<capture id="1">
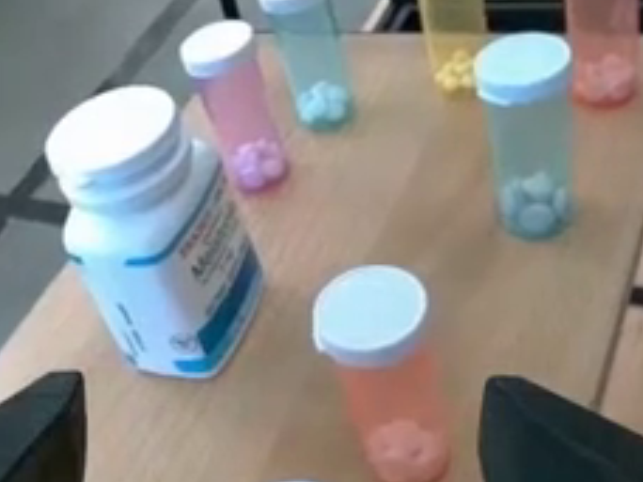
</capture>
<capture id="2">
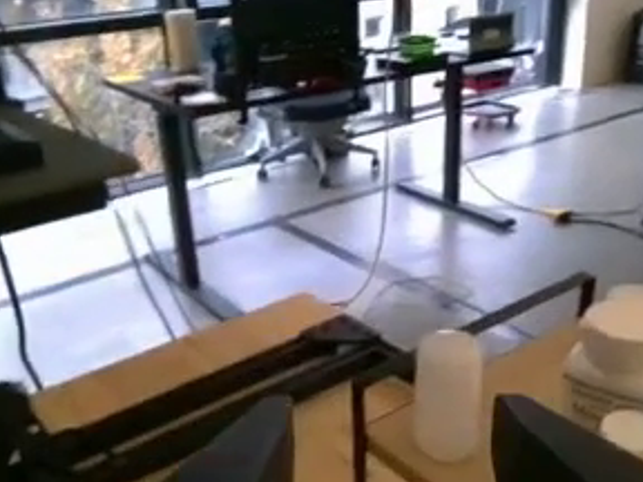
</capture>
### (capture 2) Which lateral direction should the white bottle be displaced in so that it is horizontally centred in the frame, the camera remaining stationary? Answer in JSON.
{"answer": "left"}

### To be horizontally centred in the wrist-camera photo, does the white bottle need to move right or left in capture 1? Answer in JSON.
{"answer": "right"}

